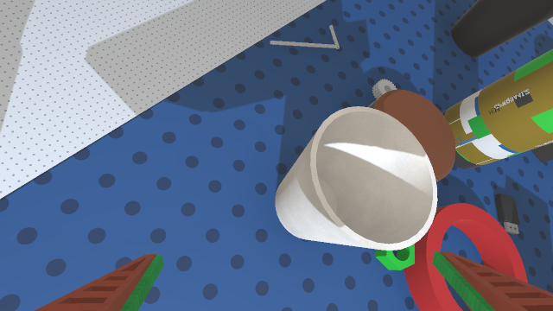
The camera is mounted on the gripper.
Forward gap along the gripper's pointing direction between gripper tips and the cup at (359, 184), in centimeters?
Close to 9.3 centimeters.
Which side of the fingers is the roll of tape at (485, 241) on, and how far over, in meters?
From here, 0.176 meters right.
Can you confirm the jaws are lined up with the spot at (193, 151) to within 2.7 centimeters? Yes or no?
No.
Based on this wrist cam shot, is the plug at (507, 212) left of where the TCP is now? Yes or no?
No.
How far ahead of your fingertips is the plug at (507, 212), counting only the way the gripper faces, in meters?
About 0.154 meters along the axis.
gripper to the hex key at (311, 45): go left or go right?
Right, as far as I can tell.
